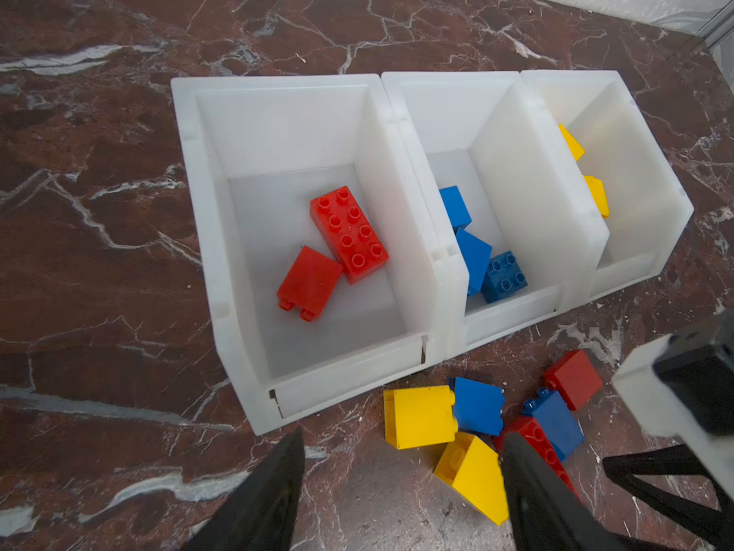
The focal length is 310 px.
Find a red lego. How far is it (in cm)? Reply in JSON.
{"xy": [338, 216], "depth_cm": 22.6}
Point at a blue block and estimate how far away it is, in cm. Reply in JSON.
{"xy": [503, 278], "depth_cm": 25.3}
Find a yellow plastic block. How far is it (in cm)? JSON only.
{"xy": [420, 423], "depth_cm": 19.4}
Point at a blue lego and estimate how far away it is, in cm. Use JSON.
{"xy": [479, 396], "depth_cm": 22.7}
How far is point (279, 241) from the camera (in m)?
0.233
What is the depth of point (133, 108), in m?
0.235
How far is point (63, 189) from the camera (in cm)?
20.6
